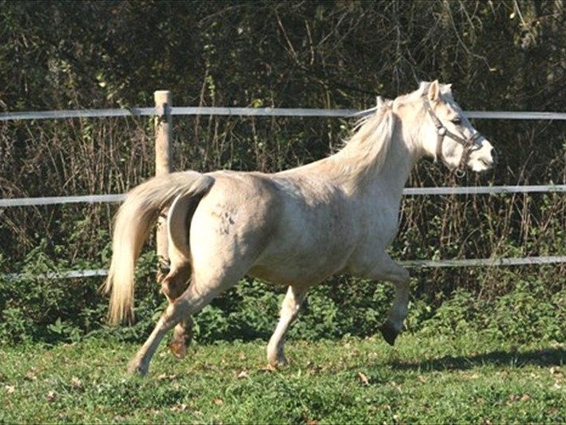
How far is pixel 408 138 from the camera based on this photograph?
1802 cm

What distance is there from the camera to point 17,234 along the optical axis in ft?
66.3

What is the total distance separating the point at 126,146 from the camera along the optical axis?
20.6m

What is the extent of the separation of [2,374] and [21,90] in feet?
24.5

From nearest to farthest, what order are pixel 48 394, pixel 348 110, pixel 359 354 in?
pixel 48 394, pixel 359 354, pixel 348 110

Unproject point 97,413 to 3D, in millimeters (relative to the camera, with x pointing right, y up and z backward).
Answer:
(-1042, -1130, -13594)

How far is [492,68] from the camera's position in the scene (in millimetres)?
24531

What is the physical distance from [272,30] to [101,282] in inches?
205

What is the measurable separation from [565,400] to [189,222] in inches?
110

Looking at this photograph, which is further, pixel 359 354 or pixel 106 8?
pixel 106 8

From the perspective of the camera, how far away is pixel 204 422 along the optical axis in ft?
43.5

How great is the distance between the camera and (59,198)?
19.2 m

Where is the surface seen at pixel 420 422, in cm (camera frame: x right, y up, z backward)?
(77, -117, -1353)

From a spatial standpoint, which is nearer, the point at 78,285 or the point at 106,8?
the point at 78,285

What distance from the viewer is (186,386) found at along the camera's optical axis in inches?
589

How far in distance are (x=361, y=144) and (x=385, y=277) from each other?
1013 millimetres

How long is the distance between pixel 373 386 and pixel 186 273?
5.43 ft

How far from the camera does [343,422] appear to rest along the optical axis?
13.3 metres

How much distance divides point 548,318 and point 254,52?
512 centimetres

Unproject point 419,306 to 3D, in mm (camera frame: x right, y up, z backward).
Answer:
(1180, -816, -20890)

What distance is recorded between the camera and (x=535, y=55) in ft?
82.9

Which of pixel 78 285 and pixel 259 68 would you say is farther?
pixel 259 68

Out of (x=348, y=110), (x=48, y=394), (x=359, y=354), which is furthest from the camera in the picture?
(x=348, y=110)
